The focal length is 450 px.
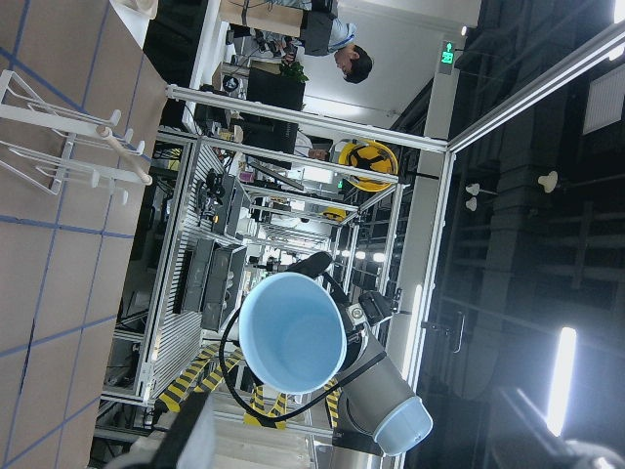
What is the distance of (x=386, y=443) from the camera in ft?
1.74

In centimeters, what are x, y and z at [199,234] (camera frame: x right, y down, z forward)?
(-57.8, -0.7, 226.9)

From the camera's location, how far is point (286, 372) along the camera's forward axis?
1.275 ft

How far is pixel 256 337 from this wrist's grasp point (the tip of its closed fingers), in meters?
0.24

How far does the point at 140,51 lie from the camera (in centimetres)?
114.4

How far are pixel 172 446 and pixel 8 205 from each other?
0.79 metres

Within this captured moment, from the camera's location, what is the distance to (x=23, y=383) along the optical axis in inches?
35.13

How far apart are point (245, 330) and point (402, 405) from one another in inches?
9.66

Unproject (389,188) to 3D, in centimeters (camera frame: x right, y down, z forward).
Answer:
(36.6, -23.9, 224.0)

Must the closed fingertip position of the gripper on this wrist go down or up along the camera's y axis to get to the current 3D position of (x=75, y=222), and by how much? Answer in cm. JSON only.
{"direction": "up", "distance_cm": 8.8}

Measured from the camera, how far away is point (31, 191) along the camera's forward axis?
2.629ft

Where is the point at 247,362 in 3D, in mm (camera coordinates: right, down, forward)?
(-55, 102, 367)

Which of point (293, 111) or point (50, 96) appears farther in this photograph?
point (293, 111)

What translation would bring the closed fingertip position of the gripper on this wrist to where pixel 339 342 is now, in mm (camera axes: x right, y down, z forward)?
(9, 35, 236)

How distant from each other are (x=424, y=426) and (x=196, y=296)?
5.687ft

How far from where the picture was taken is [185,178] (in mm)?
1976

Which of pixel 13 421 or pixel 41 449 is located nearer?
pixel 13 421

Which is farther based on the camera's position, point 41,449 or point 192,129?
point 192,129

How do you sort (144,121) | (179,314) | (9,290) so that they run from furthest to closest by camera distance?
(179,314), (144,121), (9,290)

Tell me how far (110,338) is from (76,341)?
22.9 centimetres

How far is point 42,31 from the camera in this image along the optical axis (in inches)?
29.06

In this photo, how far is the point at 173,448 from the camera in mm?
112

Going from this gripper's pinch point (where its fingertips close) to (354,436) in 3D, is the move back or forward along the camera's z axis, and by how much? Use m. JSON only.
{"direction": "forward", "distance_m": 0.466}

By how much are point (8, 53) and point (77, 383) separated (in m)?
0.82

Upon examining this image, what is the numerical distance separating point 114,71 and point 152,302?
1.10 metres

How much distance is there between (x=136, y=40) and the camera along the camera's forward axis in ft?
3.94

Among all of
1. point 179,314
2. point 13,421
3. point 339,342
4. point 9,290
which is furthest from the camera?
point 179,314
